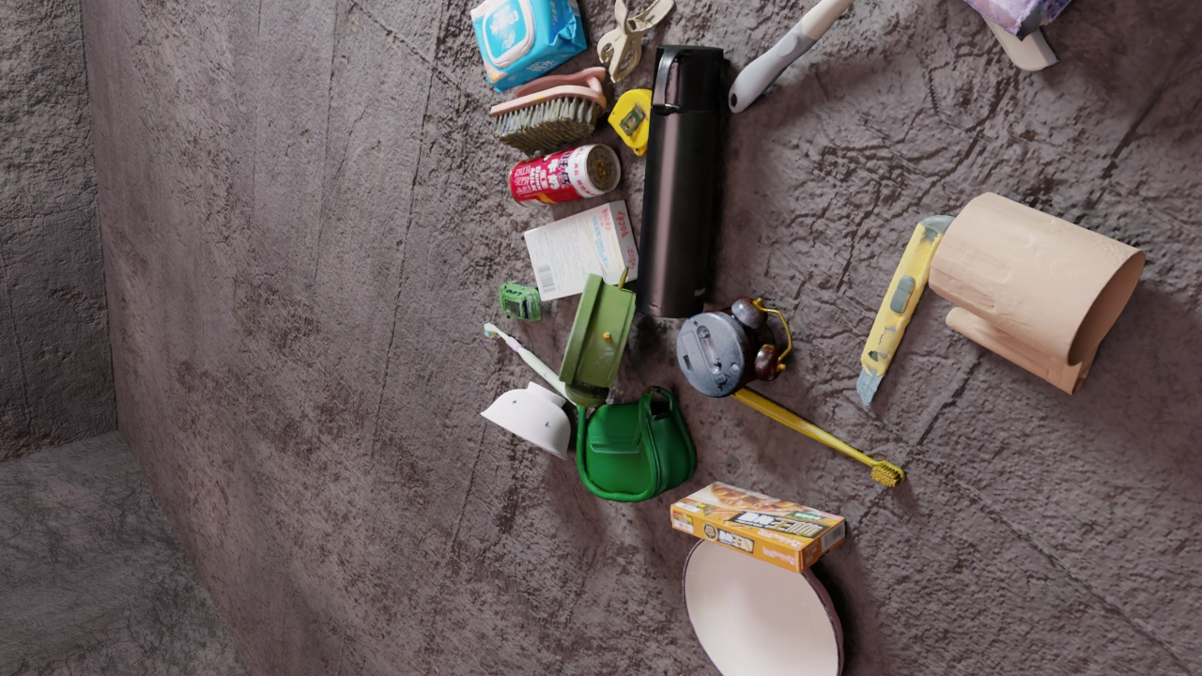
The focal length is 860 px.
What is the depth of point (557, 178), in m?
0.898
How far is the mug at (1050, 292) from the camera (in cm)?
59.2
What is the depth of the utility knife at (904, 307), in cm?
69.6
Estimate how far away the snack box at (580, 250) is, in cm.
95.4
